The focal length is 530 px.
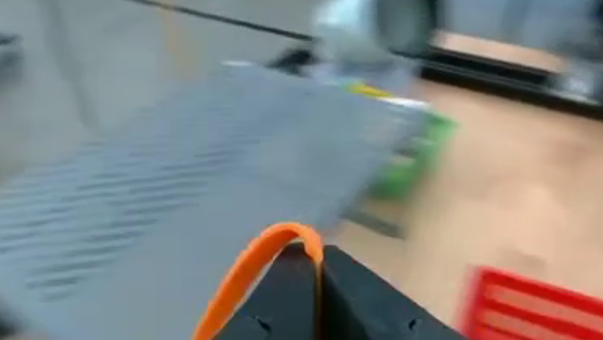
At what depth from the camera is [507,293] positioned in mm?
406

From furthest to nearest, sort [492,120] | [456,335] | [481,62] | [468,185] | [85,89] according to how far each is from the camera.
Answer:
[85,89] > [481,62] > [492,120] > [468,185] > [456,335]

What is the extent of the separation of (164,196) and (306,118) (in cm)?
14.2

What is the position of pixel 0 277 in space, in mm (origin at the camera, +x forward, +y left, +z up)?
(294, 175, -62)

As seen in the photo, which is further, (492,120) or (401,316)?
(492,120)

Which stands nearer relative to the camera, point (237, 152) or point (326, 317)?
point (326, 317)

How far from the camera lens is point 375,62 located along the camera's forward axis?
2.257 feet

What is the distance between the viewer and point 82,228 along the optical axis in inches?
12.97

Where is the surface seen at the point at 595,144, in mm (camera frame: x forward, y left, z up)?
(646, -345, 30)

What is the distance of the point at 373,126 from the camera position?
42.7 cm

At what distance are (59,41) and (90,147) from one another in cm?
305.4

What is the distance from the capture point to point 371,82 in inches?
27.77

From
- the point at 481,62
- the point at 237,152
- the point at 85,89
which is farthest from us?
the point at 85,89

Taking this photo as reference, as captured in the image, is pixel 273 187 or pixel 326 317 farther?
pixel 273 187

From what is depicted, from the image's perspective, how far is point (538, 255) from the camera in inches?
19.67

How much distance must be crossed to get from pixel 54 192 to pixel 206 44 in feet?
9.017

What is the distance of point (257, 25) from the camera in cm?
318.6

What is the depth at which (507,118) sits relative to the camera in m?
0.698

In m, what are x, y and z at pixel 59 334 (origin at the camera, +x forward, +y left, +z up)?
(0.263, 0.125, -0.085)

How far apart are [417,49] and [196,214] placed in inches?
16.61

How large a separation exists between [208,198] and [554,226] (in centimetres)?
35.9

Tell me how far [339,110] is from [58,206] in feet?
0.767

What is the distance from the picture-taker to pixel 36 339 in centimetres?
26.2
